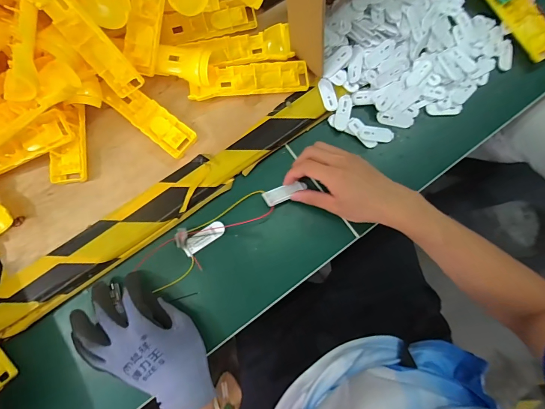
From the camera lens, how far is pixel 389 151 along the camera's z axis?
44.1 cm

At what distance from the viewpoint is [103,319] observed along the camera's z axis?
361 mm

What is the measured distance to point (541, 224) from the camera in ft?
3.615

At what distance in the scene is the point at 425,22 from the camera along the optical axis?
17.11 inches

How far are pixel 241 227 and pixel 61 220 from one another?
8.98 inches

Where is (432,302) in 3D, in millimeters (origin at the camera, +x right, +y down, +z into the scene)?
(281, 170, 565)

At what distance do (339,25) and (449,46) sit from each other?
17.4 centimetres

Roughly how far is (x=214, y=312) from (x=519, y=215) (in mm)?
1221

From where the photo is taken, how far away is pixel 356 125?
436 millimetres

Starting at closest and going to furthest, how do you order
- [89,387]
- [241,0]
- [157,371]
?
[157,371]
[89,387]
[241,0]

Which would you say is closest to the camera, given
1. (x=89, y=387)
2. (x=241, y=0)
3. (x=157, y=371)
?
(x=157, y=371)

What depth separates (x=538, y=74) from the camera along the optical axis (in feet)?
1.453

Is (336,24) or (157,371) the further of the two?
(336,24)

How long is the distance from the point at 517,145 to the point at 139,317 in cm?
68.6

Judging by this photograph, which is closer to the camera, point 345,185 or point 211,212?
point 345,185

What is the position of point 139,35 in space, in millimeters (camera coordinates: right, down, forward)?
(-172, -218, 411)

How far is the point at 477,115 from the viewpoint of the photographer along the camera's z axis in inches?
16.97

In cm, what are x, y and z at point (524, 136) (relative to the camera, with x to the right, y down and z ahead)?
(45.1, -12.2, 56.3)

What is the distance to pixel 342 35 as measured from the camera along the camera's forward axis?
0.407 meters

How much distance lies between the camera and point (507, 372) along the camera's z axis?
1.115 meters

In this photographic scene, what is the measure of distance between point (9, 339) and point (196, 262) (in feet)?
0.775

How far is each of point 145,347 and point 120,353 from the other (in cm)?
3.1
